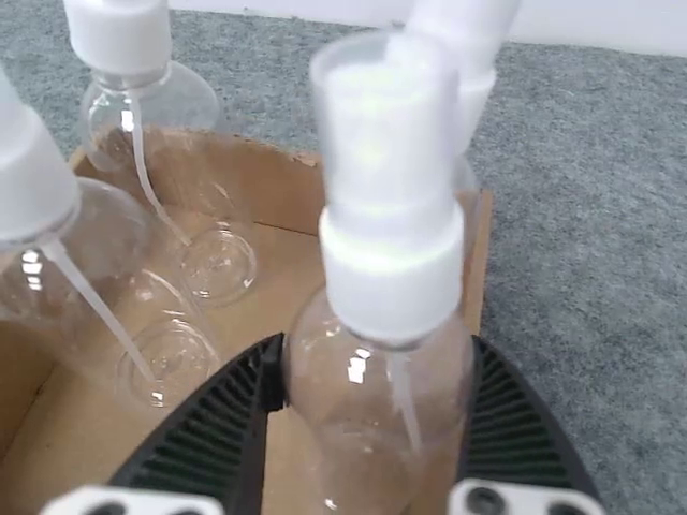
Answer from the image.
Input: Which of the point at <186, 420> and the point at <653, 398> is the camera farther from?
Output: Looks like the point at <653, 398>.
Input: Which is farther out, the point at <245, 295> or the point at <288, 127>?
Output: The point at <288, 127> is the farther one.
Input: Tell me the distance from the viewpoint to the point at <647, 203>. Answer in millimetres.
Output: Approximately 309 mm.
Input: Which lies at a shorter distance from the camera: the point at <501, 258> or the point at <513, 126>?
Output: The nearer one is the point at <501, 258>.
